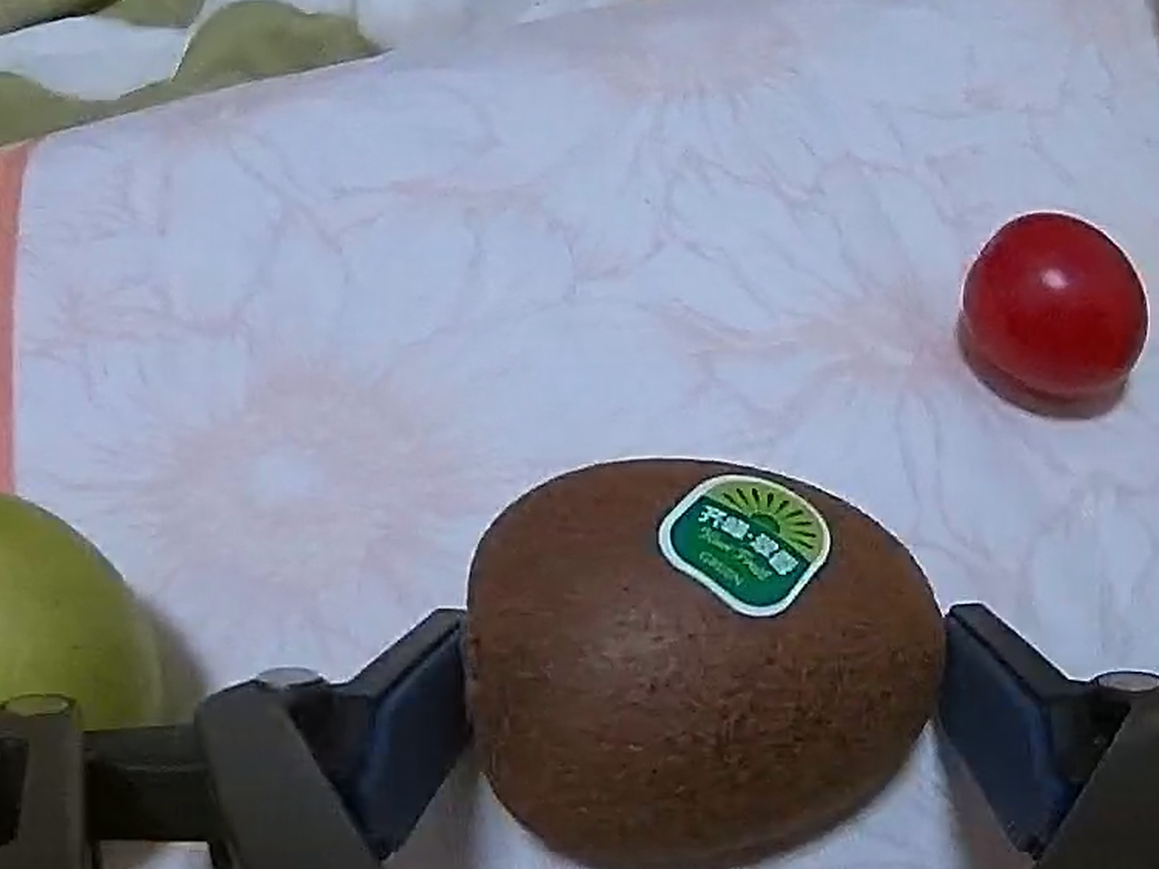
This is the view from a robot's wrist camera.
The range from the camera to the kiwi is 0.122 metres.
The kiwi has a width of 0.057 metres.
